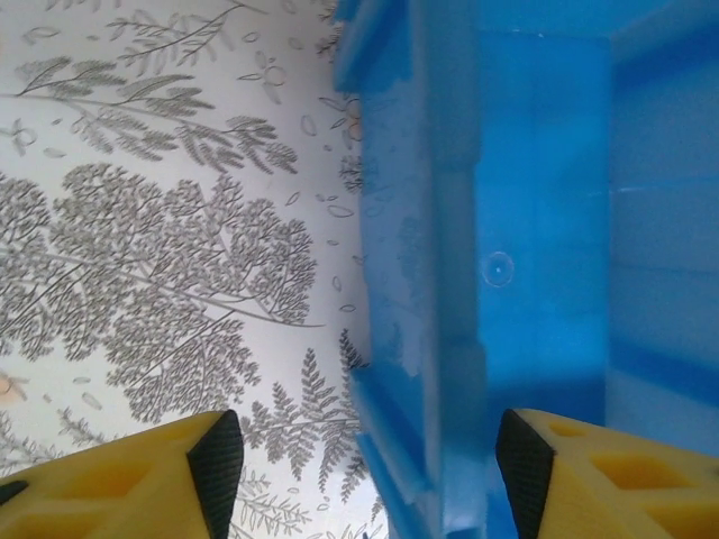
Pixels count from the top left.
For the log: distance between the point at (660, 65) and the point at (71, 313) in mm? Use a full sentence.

Measured in 3D, the distance from the point at (660, 65) to the point at (71, 313) is 266 mm.

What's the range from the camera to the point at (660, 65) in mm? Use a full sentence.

The distance from the camera to the point at (660, 65) comes out to 186 mm.

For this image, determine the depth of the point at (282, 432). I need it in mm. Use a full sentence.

Relative to the camera, the point at (282, 432) sits at a depth of 197 mm.

